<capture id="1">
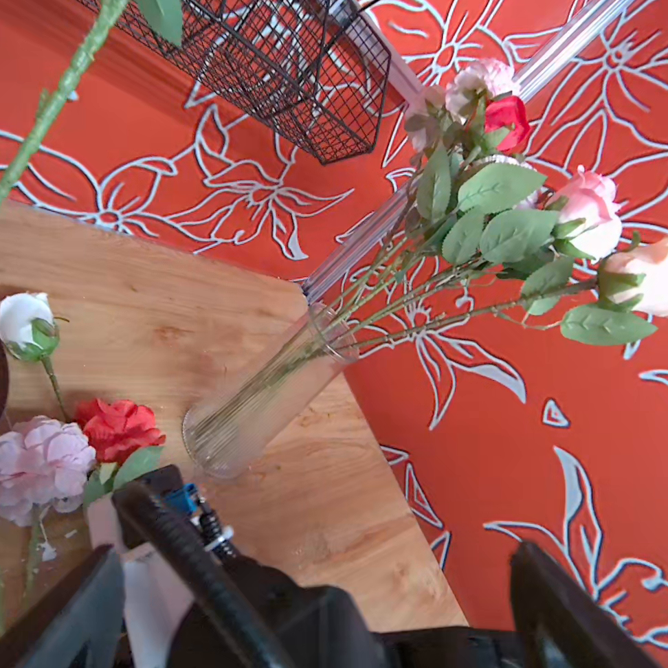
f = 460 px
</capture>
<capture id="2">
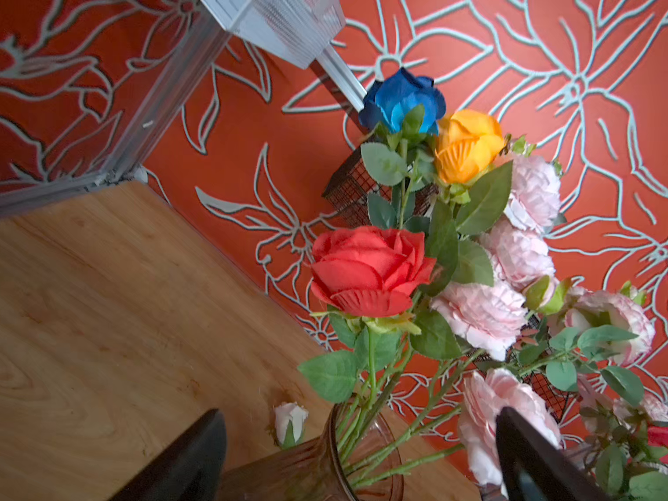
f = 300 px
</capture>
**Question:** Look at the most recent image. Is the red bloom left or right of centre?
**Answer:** Right

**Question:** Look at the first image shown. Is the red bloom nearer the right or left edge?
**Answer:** Left

